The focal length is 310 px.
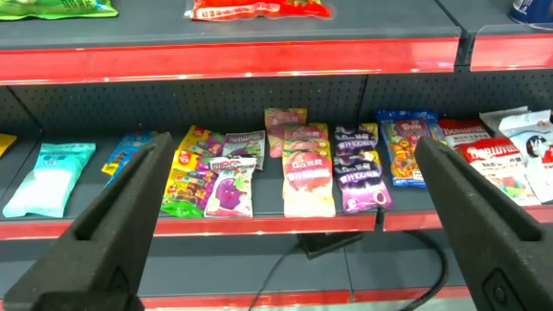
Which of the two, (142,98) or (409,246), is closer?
(142,98)

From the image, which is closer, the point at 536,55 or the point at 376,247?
the point at 536,55

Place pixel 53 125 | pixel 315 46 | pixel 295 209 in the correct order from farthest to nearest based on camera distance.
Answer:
pixel 53 125
pixel 295 209
pixel 315 46

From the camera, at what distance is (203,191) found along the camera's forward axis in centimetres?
71.9

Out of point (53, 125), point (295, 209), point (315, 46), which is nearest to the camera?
point (315, 46)

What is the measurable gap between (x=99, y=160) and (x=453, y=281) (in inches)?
43.71

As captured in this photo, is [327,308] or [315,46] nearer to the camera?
[315,46]

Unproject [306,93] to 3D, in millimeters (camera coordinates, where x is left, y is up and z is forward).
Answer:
(-77, 162, 818)

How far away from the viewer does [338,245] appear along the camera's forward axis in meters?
1.03

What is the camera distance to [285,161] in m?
0.74

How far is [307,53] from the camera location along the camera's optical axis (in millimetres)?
377

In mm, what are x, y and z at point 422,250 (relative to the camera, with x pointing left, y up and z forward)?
(-488, -318, 1050)

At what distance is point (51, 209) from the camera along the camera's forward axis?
0.72 m

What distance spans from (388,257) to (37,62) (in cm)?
103.5

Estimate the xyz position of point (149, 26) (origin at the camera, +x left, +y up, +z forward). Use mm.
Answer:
(162, 165, 398)

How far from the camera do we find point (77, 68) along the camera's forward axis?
0.38 meters

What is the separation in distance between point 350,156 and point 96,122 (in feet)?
2.30

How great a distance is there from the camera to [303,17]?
40.7 centimetres

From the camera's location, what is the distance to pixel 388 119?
2.710 ft

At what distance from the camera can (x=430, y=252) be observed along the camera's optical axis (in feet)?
3.43

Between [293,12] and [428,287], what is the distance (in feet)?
3.08

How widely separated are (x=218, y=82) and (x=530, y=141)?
2.548ft

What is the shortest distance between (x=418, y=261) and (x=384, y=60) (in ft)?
2.83
